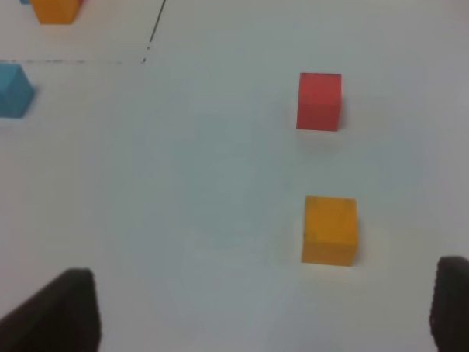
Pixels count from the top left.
[request] From the tips of the fingers, how far is it to the red block at column 318, row 101?
[reply] About 0.338 m.
[request] From the tips of the fingers, how far is it to the orange block at column 329, row 229?
[reply] About 0.245 m.
[request] From the tips of the fingers, how far is it to the blue block at column 11, row 91?
[reply] About 0.435 m.
